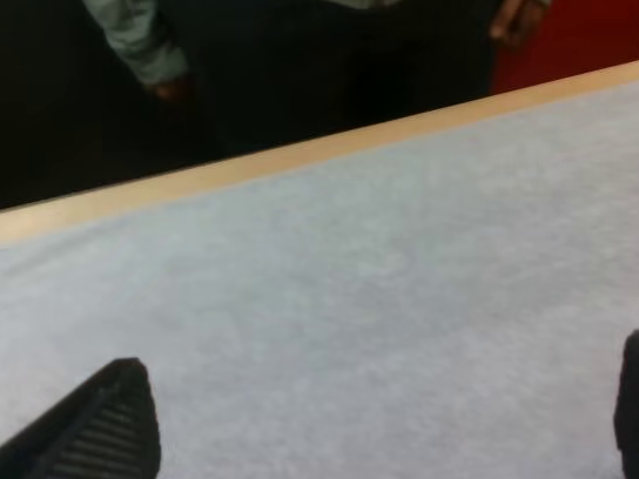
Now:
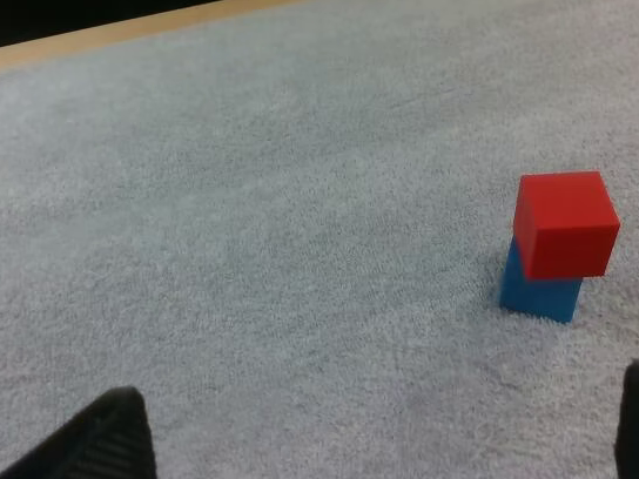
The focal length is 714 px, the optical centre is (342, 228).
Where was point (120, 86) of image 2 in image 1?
[228, 239]
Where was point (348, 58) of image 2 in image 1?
[454, 212]
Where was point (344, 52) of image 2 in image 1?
[450, 205]
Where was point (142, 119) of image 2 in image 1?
[252, 280]
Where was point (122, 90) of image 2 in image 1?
[231, 245]
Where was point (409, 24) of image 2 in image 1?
[514, 172]
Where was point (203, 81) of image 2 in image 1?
[310, 236]
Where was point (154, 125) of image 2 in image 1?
[264, 288]
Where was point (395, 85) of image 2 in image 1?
[505, 249]
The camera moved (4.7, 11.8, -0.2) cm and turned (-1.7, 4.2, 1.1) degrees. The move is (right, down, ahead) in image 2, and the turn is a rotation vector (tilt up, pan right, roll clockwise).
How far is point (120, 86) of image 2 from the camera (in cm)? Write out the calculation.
Match in image 1: (228, 239)
Lens distortion: small
Corrected for the turn = (228, 239) rotated by (1.7, -4.2, -1.1) degrees = (174, 221)
Disparity in y = 221 − 86 = 135 px
Pixels from centre = 221 − 228 = -7 px
Depth = (focal length × move down − pixels from centre × move ahead) ÷ disparity = (714 × 11.8 − (-7) × (-0.2)) ÷ 135 = (8425.2 − 1.4) ÷ 135 = 8423.8 ÷ 135 = 62.4 cm
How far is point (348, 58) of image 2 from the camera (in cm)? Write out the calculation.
Match in image 1: (454, 212)
Lens distortion: small
Corrected for the turn = (454, 212) rotated by (1.7, -4.2, -1.1) degrees = (400, 189)
Disparity in y = 189 − 58 = 131 px
Pixels from centre = 189 − 228 = -39 px
Depth = (focal length × move down − pixels from centre × move ahead) ÷ disparity = (714 × 11.8 − (-39) × (-0.2)) ÷ 131 = (8425.2 − 7.8) ÷ 131 = 8417.4 ÷ 131 = 64.3 cm
